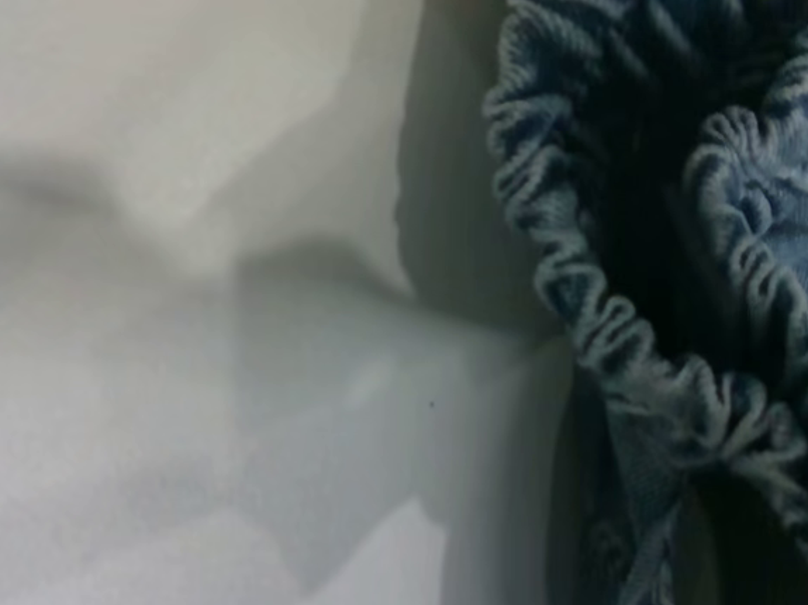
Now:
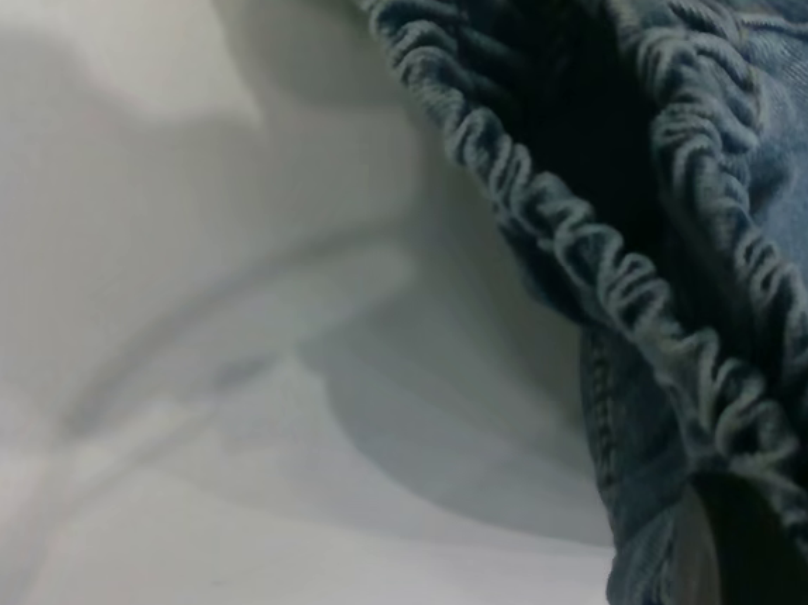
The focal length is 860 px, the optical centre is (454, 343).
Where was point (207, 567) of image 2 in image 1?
out of view
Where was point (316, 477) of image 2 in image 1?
out of view
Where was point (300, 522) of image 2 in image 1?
out of view
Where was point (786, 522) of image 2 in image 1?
on the gripper
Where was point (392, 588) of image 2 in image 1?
out of view
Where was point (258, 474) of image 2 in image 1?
out of view
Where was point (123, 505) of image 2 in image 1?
out of view
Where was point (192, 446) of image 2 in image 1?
out of view
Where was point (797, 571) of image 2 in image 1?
on the gripper
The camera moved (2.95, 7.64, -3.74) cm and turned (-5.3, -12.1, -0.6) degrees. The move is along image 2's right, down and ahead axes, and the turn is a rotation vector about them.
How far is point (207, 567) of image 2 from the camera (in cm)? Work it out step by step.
Match in image 1: out of view, so can't triangulate
Estimated depth ≈ 21.2 cm
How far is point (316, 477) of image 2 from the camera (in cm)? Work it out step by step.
Match in image 1: out of view, so can't triangulate
Estimated depth ≈ 22.0 cm
